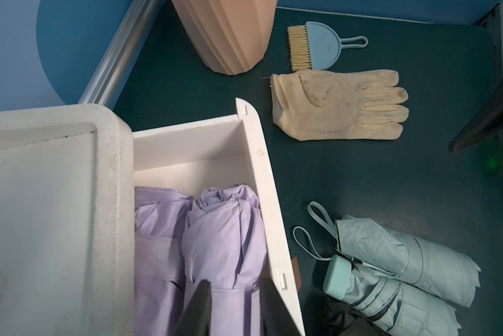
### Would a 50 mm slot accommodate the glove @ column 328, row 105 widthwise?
no

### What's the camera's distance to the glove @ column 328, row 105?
~414 mm

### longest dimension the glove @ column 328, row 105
~231 mm

